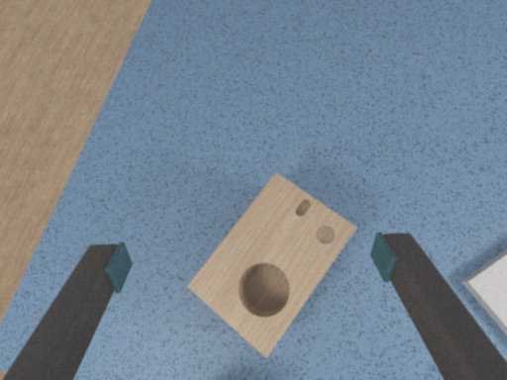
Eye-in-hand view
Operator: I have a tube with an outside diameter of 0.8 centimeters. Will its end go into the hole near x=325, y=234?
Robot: yes
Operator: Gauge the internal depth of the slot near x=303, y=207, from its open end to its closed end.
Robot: 0.9 centimeters
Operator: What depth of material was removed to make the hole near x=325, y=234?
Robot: 0.4 centimeters
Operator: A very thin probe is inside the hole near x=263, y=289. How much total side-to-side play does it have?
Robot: 4.6 centimeters
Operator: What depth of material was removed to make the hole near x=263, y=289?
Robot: 3.7 centimeters
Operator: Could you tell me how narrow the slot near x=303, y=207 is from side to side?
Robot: 0.9 centimeters
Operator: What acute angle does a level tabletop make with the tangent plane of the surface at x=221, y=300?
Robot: 0 deg
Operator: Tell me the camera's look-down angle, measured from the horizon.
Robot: 73 deg
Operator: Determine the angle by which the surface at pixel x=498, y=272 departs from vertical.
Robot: 90 deg
